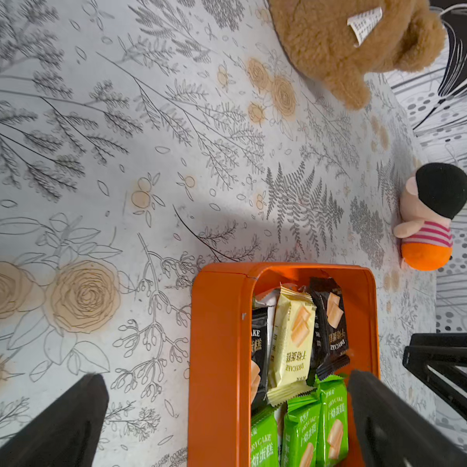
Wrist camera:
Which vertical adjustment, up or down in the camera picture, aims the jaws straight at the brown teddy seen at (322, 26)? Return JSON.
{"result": "up"}
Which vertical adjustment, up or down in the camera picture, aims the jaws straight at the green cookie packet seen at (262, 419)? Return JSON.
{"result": "down"}
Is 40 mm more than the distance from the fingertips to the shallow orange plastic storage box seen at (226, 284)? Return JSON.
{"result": false}
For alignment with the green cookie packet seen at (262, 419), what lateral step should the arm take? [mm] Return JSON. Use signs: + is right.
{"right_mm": 31}
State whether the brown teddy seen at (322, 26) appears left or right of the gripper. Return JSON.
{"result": "right"}
